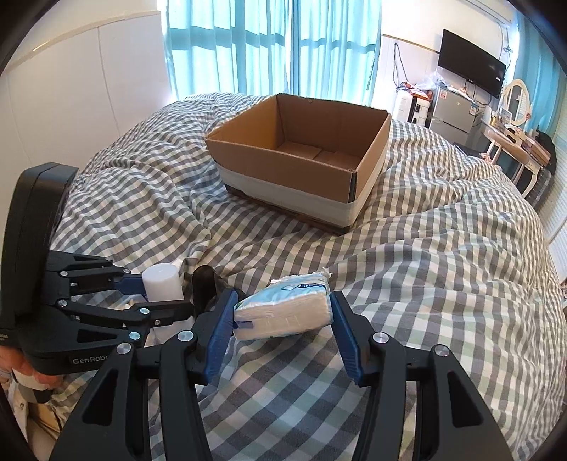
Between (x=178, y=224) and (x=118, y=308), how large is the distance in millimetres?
132

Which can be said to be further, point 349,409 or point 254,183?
point 254,183

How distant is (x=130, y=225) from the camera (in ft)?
0.746

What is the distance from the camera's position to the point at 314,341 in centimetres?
12.2

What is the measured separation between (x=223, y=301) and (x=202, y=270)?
0.394 feet

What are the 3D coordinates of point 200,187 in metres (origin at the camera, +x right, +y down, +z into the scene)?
(-0.139, -0.085, 0.341)

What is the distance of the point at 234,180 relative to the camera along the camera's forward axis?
12.02 inches

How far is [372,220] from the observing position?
276 millimetres

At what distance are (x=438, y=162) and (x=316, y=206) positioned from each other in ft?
1.194

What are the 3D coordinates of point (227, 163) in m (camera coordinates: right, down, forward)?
(-0.077, -0.102, 0.282)

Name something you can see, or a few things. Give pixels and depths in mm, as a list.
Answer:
- blue-and-white tissue pack [283,309]: 102 mm

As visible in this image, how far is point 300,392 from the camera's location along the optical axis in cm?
9.2

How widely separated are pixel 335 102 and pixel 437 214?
237mm

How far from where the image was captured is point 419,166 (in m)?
0.362

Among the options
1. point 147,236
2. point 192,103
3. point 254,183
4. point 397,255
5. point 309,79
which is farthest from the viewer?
point 309,79

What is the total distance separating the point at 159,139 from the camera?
0.358 meters

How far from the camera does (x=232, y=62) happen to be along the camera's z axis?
1.111m

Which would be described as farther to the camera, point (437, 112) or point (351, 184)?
point (437, 112)
